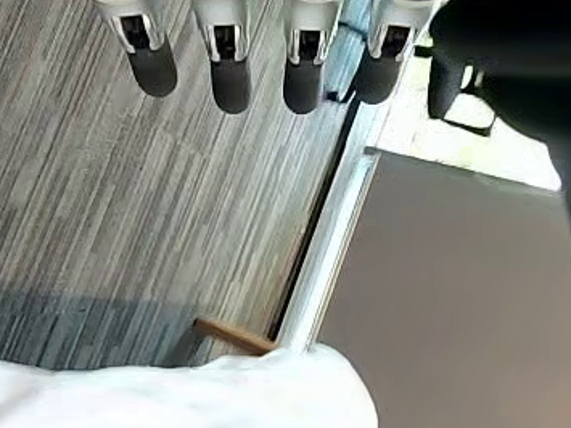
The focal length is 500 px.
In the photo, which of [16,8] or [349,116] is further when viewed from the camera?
[349,116]

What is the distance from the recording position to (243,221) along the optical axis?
4.161ft

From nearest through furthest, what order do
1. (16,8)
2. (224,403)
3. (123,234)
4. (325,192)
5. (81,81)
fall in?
(224,403)
(16,8)
(81,81)
(123,234)
(325,192)

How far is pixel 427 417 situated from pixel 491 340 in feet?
0.840

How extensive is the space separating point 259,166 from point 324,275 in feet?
1.386

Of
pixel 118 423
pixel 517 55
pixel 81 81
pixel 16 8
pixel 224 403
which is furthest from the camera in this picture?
pixel 81 81

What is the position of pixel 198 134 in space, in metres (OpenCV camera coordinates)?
(-0.174, -0.160, 1.018)

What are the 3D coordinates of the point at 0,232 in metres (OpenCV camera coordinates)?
(-0.405, 0.026, 0.737)

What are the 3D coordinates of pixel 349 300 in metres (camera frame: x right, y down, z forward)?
(0.185, 0.247, 1.435)

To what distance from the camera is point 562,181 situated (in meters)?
0.083

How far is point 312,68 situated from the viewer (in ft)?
0.532

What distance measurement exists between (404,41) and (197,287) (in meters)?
1.107

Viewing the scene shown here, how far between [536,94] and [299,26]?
0.088 m

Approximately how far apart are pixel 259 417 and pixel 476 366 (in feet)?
2.802

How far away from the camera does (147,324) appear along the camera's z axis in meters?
1.087

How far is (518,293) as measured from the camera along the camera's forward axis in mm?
1253

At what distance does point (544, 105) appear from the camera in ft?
0.234

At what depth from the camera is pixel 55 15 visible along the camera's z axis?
0.703 meters

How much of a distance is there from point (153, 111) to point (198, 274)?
1.428ft

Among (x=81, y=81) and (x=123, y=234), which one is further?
(x=123, y=234)

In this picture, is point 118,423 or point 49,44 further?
point 49,44

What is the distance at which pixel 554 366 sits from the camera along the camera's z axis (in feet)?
3.887

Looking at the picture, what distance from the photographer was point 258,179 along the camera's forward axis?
1261 mm
